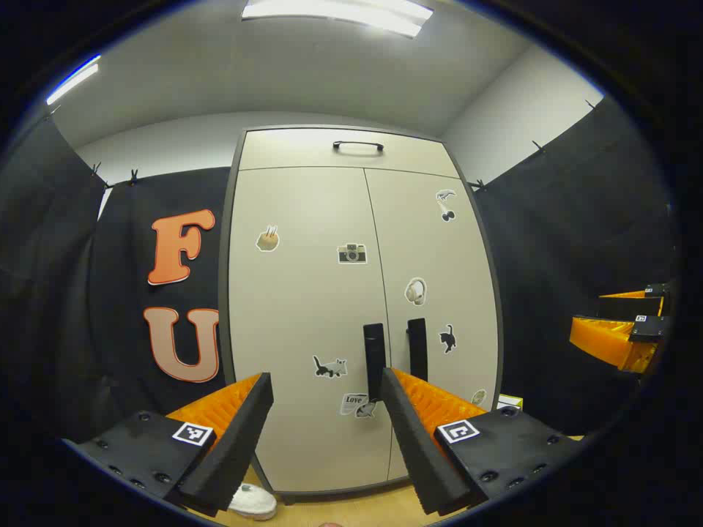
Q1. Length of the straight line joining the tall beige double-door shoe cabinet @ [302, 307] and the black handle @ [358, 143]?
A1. About 429 mm.

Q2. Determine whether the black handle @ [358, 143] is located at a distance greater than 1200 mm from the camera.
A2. No.

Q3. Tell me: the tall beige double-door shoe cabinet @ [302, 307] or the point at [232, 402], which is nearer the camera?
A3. The point at [232, 402].

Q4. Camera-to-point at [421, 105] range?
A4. About 1840 mm.

